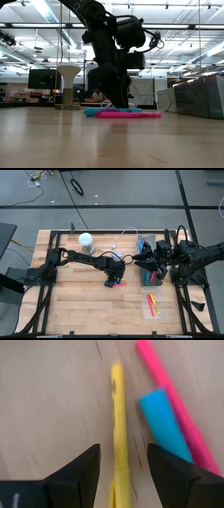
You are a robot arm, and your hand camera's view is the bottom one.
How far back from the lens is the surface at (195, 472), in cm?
6.4 cm
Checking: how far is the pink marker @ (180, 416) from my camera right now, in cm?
10.6 cm
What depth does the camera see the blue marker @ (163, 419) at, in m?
0.097 m
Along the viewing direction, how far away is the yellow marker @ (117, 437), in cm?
10.5 cm
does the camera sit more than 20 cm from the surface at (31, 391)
no
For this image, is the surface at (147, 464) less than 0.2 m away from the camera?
yes
